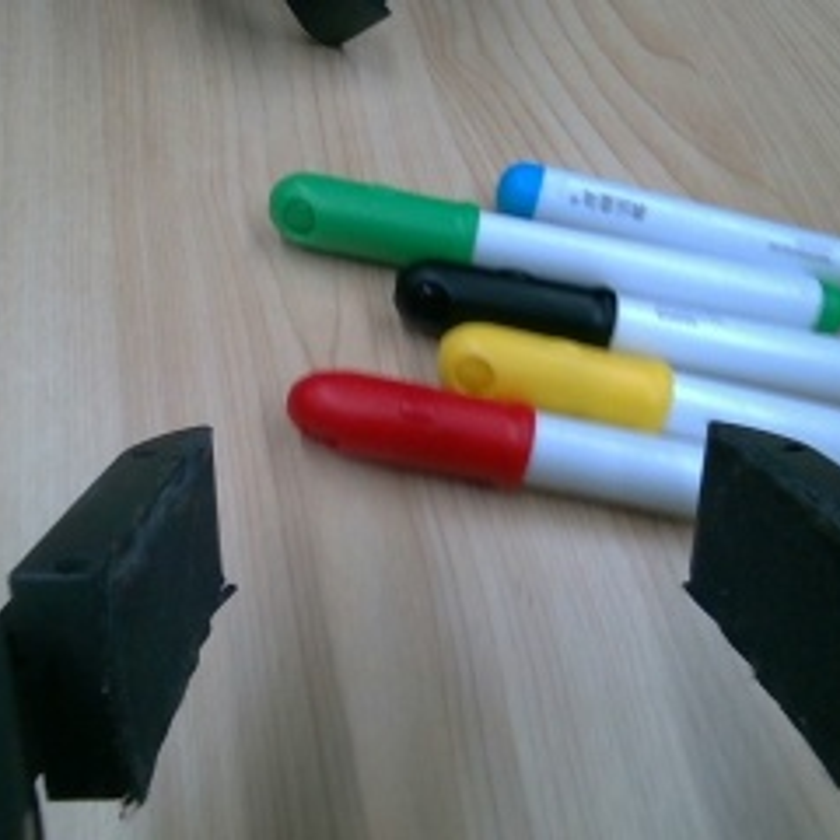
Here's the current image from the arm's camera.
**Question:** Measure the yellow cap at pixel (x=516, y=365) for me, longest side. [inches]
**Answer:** ~1.8 inches

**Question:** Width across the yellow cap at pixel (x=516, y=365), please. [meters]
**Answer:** ~0.015 meters

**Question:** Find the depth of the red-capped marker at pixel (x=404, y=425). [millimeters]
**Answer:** ~143 millimeters

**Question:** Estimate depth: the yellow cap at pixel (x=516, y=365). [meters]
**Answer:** ~0.152 meters

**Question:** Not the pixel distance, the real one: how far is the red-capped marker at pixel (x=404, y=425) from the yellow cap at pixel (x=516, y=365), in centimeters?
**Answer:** ~2.7 centimeters

